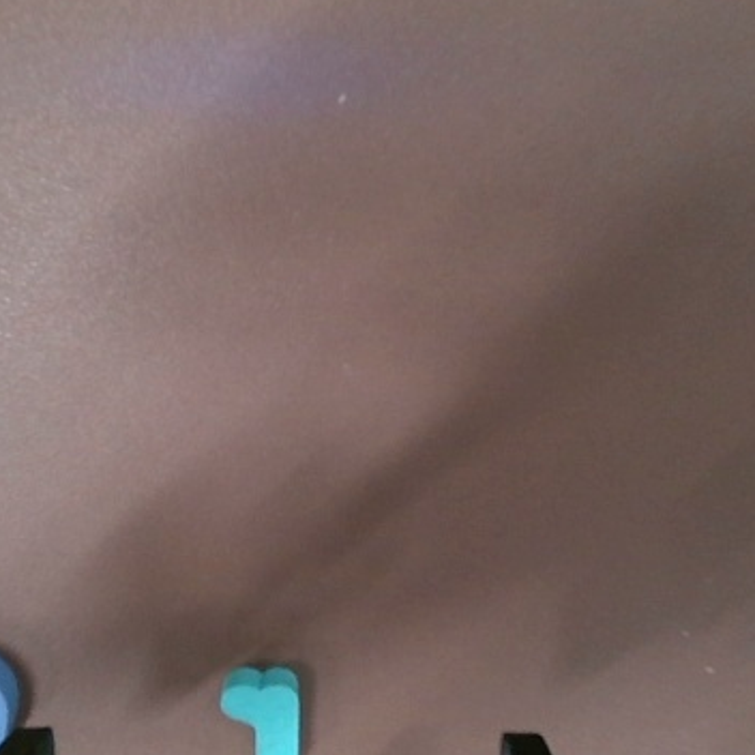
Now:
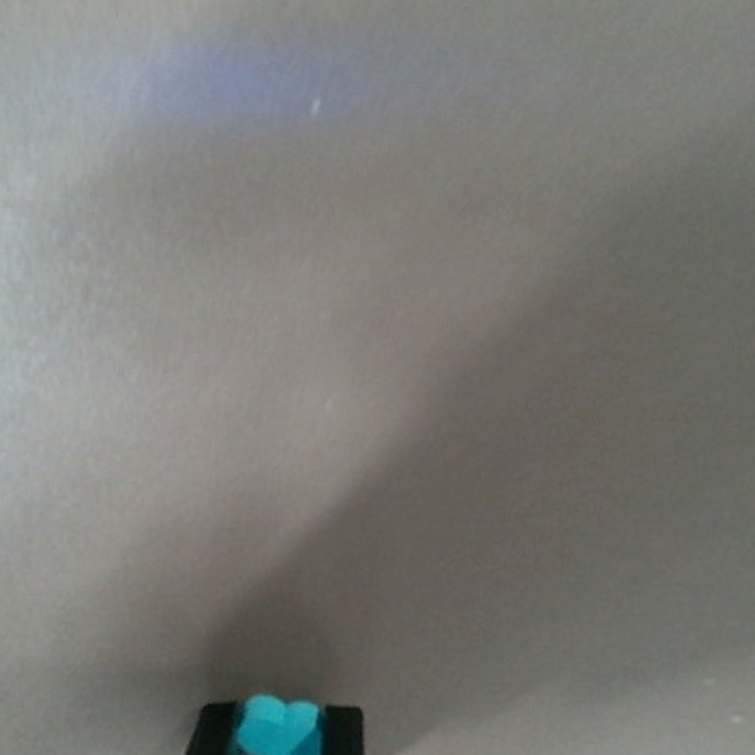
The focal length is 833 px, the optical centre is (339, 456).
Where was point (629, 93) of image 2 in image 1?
[625, 93]
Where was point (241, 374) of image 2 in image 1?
[268, 337]
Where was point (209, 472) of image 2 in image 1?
[236, 426]
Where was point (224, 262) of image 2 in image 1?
[256, 236]
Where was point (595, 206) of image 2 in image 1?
[592, 195]
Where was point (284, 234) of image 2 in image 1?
[311, 213]
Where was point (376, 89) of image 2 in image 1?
[397, 84]
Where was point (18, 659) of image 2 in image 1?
[59, 590]
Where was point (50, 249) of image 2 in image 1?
[102, 220]
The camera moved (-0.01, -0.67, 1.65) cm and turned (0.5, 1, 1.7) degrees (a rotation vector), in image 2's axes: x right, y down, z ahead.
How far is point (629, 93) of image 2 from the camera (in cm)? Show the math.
Same point in image 1: (625, 93)
Lens distortion: small
Corrected for the turn = (625, 93) rotated by (-0.5, -1, -1.7) degrees = (597, 96)
Parallax in x = 597 - 629 = -32 px
Pixels from centre = 597 - 339 = 258 px
Depth = (focal length * move right - pixels from centre * move ahead) / parallax = (833 * (-0.01) - 258 * 1.65) / (-32) = (-8.33 - 425.7) / (-32) = -434.03 / (-32) = 13.6 cm
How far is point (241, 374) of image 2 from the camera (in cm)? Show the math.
Same point in image 1: (268, 337)
Lens distortion: small
Corrected for the turn = (268, 337) rotated by (-0.5, -1, -1.7) degrees = (250, 347)
Parallax in y = 347 - 374 = -27 px
Pixels from centre = 347 - 456 = -109 px
Depth = (focal length * move down - pixels from centre * move ahead) / parallax = (833 * (-0.67) - (-109) * 1.65) / (-27) = (-558.11 - (-179.85)) / (-27) = -378.26 / (-27) = 14.0 cm
